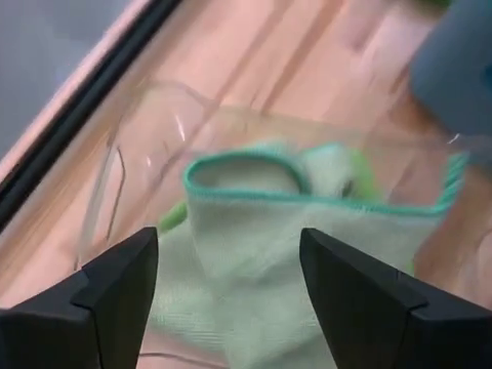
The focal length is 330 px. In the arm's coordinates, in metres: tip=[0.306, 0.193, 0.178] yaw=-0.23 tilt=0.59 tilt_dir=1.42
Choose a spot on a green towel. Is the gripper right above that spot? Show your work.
Green towel: pixel (232, 302)
Spot straight below the gripper: (229, 254)
Gap right in the image: about 0.001 m
Gap up in the image: about -0.029 m
Image right, in the arm's axes = (cos(yaw), sin(yaw)) = (cos(-0.23), sin(-0.23)) = (0.974, -0.228)
Image up, in the arm's axes = (-sin(yaw), cos(yaw)) = (0.228, 0.974)
Move = gap right * image right + gap up * image up = 0.001 * (0.974, -0.228) + (-0.029) * (0.228, 0.974) = (-0.006, -0.028) m
New position = tip + move = (0.306, 0.193) + (-0.006, -0.028) = (0.300, 0.165) m
Length of the move = sqrt((-0.006)^2 + (-0.028)^2) = 0.029 m
Lined up (within 0.02 m)? 0.029 >= 0.02, so no
